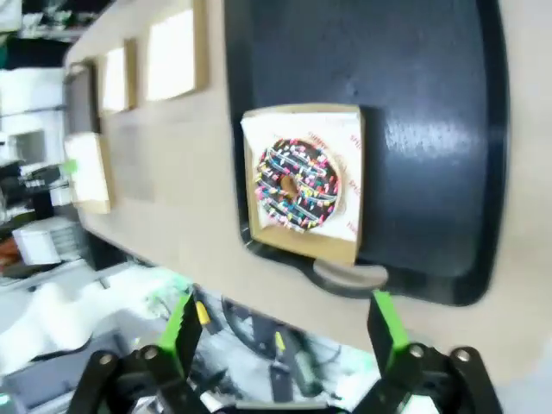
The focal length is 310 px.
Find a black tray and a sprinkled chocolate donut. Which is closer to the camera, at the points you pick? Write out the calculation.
Black tray: pixel (420, 64), depth ≈ 23.1 cm
Sprinkled chocolate donut: pixel (304, 206), depth ≈ 30.2 cm
Depths: 23.1 < 30.2
Answer: black tray
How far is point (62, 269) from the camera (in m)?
3.259
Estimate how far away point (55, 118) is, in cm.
322.3
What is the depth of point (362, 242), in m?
0.314
